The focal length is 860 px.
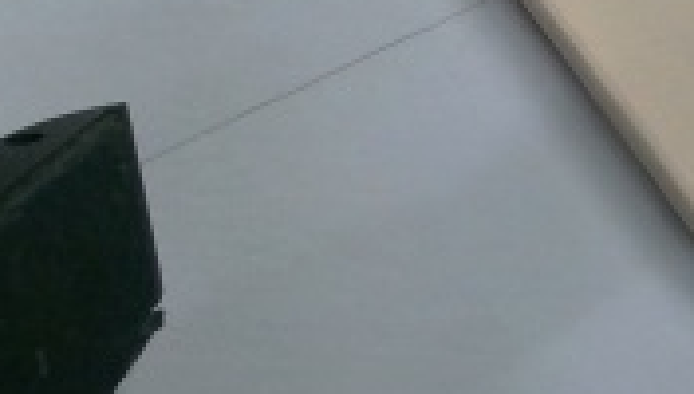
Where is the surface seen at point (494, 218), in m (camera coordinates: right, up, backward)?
(0.032, -0.005, -0.182)

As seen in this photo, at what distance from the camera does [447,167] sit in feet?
0.61

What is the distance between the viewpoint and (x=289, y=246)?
179 millimetres

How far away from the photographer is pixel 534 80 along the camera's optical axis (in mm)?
196

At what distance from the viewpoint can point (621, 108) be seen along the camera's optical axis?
0.18m

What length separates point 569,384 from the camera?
0.551 ft

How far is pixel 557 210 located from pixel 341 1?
2.75 inches

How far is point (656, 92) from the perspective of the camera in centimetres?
19.2

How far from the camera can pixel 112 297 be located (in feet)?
0.29

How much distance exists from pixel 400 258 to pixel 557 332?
0.04m

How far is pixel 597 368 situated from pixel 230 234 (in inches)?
3.13

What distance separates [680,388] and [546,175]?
54mm

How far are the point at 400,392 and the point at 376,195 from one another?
42mm

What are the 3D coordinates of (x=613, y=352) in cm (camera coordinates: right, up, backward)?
(5.5, -3.2, -17.1)

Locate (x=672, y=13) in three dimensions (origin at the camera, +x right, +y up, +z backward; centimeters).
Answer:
(7.9, 4.5, -20.0)

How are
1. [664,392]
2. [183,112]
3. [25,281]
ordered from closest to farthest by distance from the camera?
[25,281], [664,392], [183,112]

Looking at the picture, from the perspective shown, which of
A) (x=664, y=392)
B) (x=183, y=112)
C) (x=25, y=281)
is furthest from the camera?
(x=183, y=112)

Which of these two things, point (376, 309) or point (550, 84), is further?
point (550, 84)

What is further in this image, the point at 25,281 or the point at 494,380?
the point at 494,380

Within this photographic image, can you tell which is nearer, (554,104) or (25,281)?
(25,281)

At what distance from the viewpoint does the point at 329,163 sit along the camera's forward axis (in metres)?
0.19

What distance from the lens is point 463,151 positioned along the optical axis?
0.19 metres

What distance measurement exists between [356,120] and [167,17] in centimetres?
4.8
